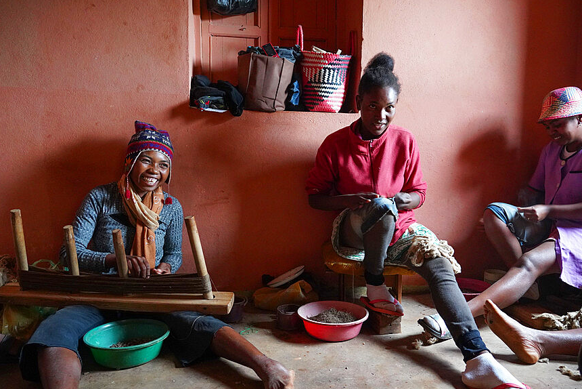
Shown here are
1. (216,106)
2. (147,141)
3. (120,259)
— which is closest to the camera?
(120,259)

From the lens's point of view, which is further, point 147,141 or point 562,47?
point 562,47

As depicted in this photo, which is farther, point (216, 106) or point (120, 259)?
point (216, 106)

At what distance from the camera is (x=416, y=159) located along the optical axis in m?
2.66

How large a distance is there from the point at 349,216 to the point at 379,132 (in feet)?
1.77

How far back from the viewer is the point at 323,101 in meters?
2.99

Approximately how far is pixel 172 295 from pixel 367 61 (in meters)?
2.01

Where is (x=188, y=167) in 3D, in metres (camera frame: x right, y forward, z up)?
(-0.68, 2.87, 0.18)

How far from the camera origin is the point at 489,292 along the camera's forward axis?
238cm

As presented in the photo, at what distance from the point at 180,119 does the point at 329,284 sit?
5.06 feet

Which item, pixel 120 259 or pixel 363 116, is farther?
pixel 363 116

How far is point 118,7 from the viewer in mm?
2739

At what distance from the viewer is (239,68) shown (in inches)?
115

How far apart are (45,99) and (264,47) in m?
1.41

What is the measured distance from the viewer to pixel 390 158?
2626mm

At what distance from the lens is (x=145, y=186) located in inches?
93.2

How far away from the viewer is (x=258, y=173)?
117 inches

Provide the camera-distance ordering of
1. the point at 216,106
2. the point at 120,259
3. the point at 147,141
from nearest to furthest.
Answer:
the point at 120,259 → the point at 147,141 → the point at 216,106

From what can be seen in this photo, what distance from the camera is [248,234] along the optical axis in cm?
299

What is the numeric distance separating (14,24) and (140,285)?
1830mm

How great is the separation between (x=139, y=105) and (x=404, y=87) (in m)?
1.81

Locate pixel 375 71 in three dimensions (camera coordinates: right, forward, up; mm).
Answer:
(500, 2503, 722)

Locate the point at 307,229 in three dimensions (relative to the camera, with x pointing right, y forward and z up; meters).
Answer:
(0.12, 3.05, -0.25)
